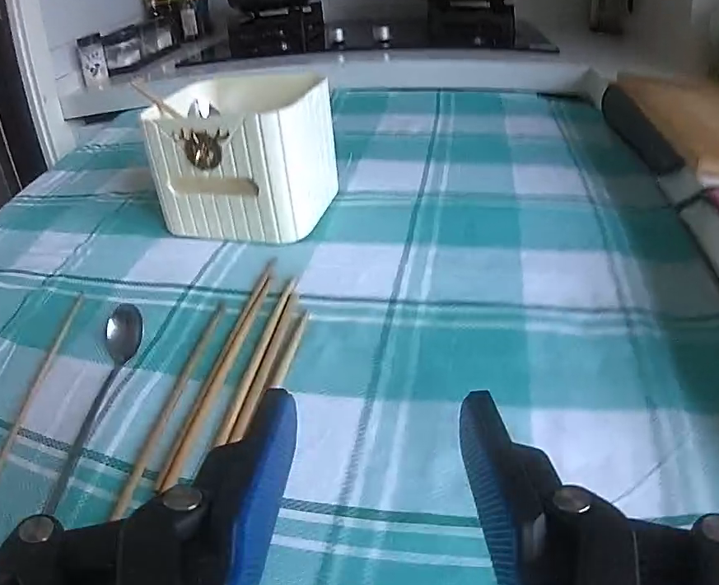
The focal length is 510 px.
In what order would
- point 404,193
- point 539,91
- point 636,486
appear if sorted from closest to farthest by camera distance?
point 636,486 < point 404,193 < point 539,91

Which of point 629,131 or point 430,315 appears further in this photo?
point 629,131

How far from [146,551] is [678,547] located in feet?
0.28

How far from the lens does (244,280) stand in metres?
0.42

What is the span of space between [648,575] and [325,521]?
203 millimetres

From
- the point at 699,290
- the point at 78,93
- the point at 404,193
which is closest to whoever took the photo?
the point at 699,290

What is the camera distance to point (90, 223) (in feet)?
1.72

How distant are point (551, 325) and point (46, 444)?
0.36m

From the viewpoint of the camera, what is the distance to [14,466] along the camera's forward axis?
0.27 meters

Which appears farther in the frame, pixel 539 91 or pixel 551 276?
pixel 539 91

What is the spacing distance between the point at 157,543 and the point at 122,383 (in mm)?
295

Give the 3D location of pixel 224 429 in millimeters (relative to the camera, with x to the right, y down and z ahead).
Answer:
(-81, 83, 291)

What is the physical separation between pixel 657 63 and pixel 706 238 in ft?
1.99

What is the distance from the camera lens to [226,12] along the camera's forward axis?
1249 millimetres

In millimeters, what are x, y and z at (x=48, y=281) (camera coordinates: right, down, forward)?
(-312, -7, 440)

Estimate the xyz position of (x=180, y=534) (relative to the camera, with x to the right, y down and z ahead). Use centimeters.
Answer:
(-2.9, 3.9, 7.2)

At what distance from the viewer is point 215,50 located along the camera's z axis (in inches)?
39.27

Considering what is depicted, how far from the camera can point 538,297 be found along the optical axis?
0.37 meters

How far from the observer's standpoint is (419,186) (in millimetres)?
523

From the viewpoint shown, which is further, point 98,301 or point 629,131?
point 629,131

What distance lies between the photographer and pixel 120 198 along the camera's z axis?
1.876ft

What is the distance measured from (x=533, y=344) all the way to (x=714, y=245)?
0.631ft

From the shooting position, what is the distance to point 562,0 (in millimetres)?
1097
